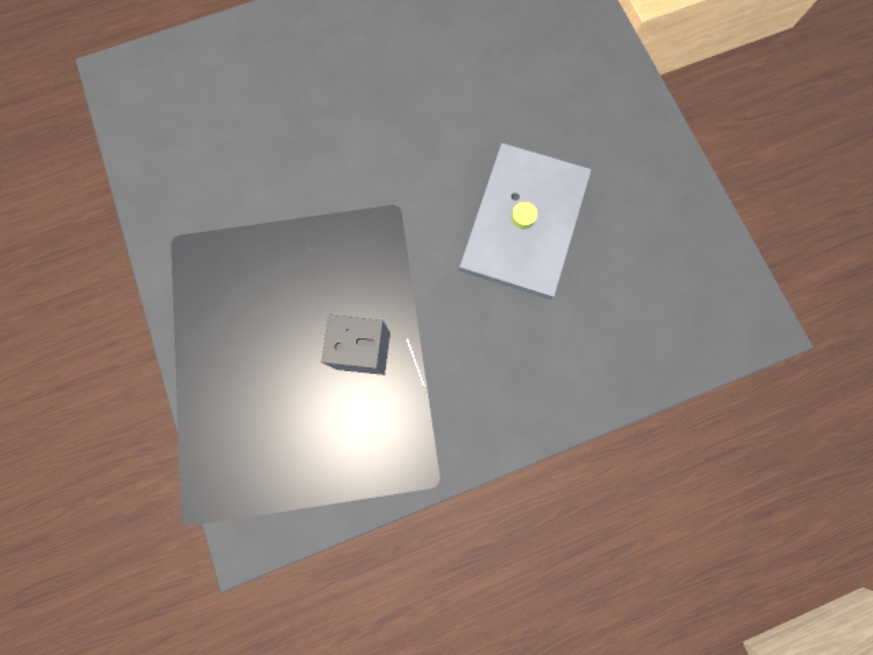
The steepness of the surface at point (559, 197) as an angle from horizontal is 0 deg.
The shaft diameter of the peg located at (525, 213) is 3.2 centimeters.
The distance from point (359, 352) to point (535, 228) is 27.9 centimeters.
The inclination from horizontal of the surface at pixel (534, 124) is 0 deg.
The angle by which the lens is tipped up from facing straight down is 11 deg.
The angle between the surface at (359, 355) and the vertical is 90 deg.
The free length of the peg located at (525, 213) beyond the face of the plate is 1.3 centimeters.
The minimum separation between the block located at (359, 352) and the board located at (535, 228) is 12.1 centimeters.
